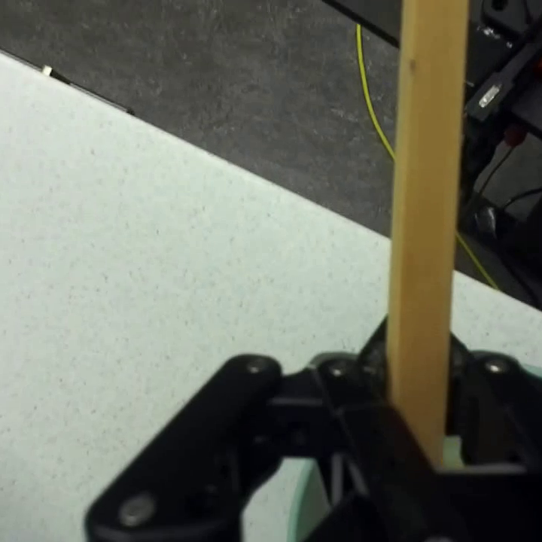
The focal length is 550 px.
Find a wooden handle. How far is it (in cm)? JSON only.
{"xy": [427, 379], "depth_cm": 13.7}
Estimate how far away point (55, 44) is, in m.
1.473
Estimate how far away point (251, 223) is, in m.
0.365
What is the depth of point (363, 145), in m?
1.254
